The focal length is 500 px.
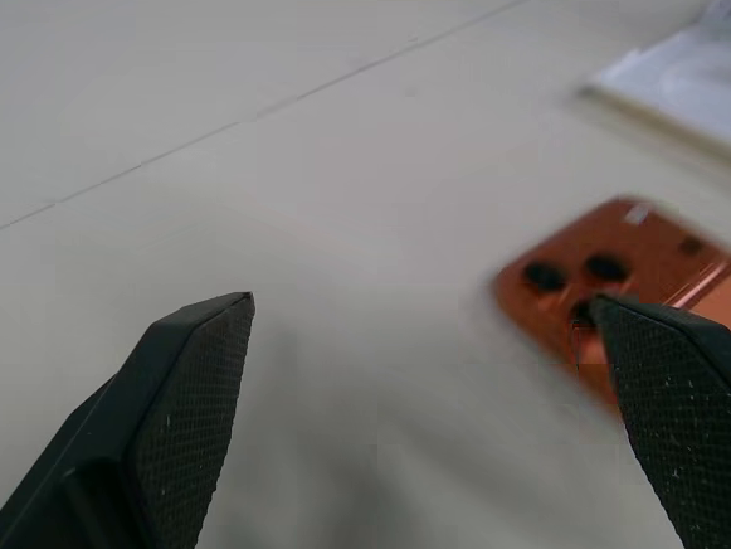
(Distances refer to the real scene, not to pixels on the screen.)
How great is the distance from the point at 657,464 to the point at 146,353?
8.0 centimetres

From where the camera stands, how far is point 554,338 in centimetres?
14.4

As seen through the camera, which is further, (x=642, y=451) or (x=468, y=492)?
(x=468, y=492)

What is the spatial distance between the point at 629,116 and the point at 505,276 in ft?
0.397

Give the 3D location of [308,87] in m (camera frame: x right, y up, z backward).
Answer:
(-0.029, 0.097, -0.255)

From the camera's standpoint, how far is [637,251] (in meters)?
0.158

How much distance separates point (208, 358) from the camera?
0.079 metres

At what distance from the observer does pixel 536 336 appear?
0.486ft

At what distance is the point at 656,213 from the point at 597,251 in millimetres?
30

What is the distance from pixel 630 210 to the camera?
170mm

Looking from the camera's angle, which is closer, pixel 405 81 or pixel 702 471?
pixel 702 471

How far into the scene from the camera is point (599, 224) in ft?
0.547

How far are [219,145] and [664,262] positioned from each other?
0.186 metres

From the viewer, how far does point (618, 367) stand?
0.299ft

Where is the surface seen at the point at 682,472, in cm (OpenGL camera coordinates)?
(4.7, -2.9, -7.2)

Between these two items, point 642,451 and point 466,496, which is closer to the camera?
point 642,451

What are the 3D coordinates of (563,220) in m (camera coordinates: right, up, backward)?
(0.073, 0.020, -0.180)

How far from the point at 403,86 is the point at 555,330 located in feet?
0.520

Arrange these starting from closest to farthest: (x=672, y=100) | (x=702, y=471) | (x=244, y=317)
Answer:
(x=702, y=471) < (x=244, y=317) < (x=672, y=100)

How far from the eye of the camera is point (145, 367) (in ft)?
0.220

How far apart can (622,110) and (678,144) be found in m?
0.031

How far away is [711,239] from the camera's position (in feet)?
0.558

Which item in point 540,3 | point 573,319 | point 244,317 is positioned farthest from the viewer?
point 540,3
